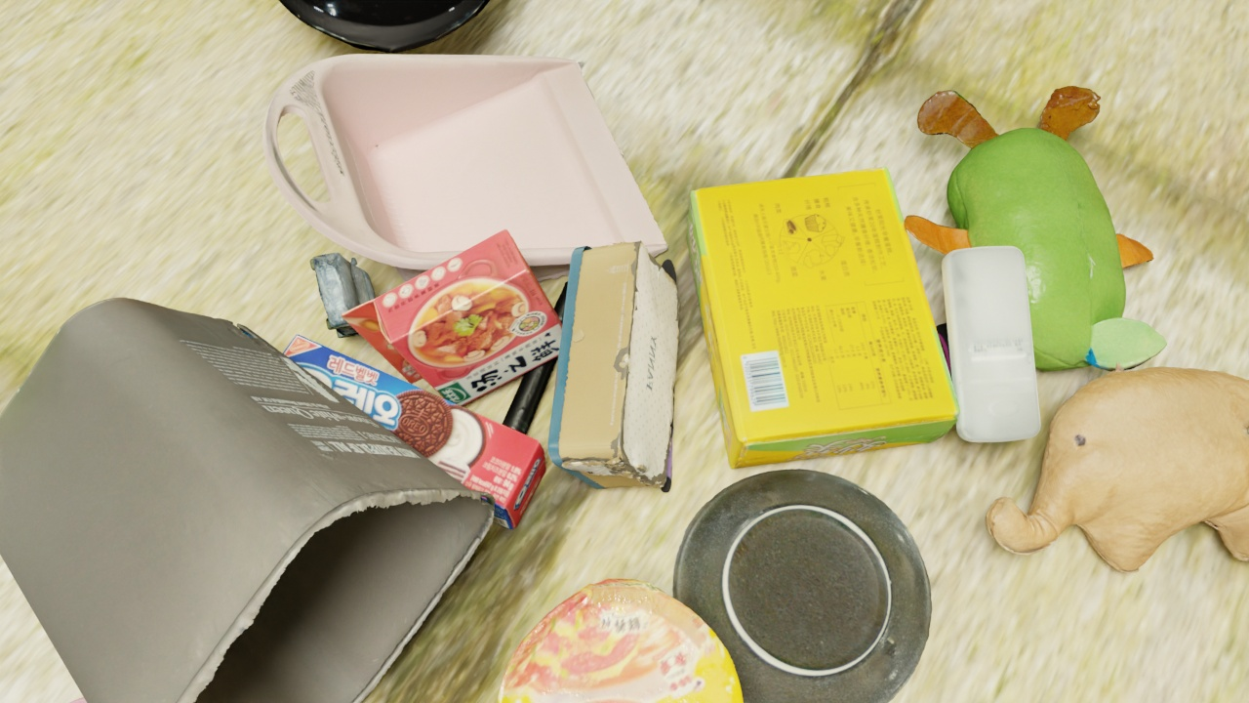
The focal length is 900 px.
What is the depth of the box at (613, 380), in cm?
64.5
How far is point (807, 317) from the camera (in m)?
0.636
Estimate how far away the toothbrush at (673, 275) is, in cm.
68.8
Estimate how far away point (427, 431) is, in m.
0.619
